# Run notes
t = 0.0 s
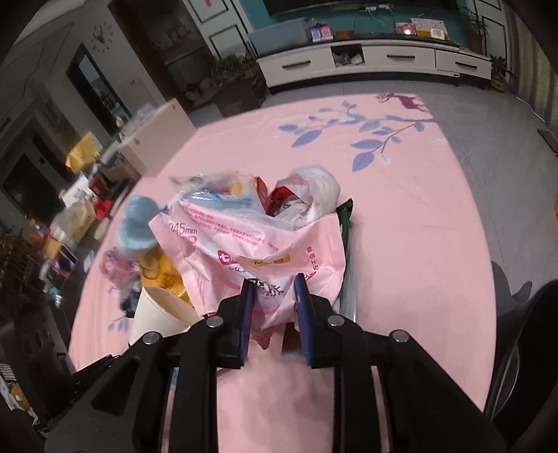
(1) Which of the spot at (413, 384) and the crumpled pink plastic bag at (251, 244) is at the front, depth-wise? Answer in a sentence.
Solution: The nearer to the camera, of the spot at (413, 384) and the crumpled pink plastic bag at (251, 244), is the spot at (413, 384).
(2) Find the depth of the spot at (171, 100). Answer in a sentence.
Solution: The spot at (171, 100) lies at roughly 46.0 centimetres from the camera.
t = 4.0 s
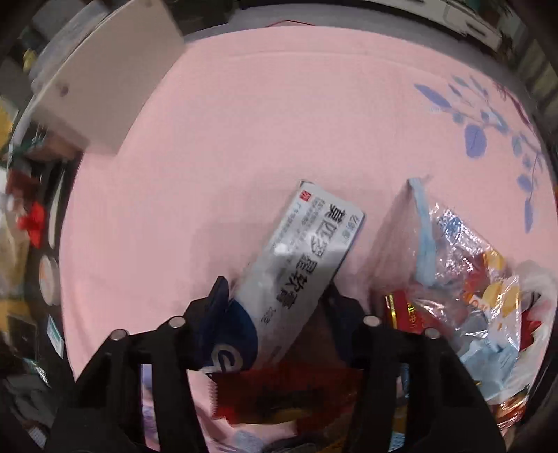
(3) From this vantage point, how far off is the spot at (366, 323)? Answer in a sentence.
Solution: The spot at (366, 323) lies at roughly 7.5 centimetres from the camera.
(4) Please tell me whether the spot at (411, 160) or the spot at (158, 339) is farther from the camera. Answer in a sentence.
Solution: Comparing the spot at (411, 160) with the spot at (158, 339), the object at greater depth is the spot at (411, 160).
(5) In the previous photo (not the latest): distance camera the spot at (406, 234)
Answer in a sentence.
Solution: The camera sees the spot at (406, 234) at a depth of 18.9 centimetres.
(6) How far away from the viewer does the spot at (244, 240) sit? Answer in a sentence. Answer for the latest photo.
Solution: From the lens, the spot at (244, 240) is about 13.7 centimetres away.
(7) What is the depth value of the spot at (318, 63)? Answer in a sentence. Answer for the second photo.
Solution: The spot at (318, 63) sits 16.1 centimetres from the camera.
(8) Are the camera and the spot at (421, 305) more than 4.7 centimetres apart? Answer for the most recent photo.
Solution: Yes
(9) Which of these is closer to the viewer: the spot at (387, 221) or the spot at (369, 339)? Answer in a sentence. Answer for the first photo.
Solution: From the camera's viewpoint, the closer of the spot at (387, 221) and the spot at (369, 339) is the spot at (369, 339).
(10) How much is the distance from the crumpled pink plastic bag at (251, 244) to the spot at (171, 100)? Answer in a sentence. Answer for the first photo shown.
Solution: Between the crumpled pink plastic bag at (251, 244) and the spot at (171, 100), the distance is 56.0 centimetres.
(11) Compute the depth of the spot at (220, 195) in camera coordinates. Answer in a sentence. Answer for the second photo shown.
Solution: The picture puts the spot at (220, 195) at a depth of 14.5 centimetres.
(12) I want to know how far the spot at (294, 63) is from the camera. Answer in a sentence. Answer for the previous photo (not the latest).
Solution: The distance from the camera to the spot at (294, 63) is 136.3 centimetres.
